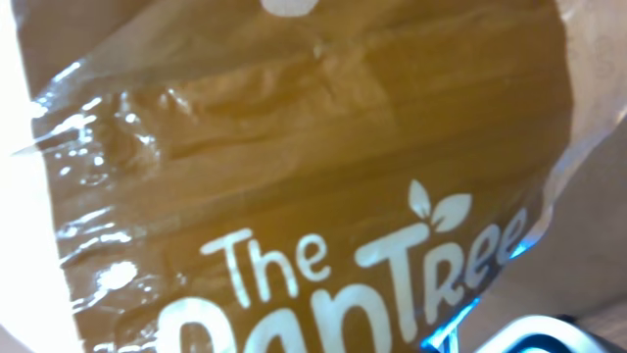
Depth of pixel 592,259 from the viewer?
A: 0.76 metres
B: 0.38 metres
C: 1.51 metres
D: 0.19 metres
D
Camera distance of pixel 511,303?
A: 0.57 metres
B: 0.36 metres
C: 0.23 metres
C
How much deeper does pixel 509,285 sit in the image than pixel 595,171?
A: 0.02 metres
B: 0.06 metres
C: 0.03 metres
B
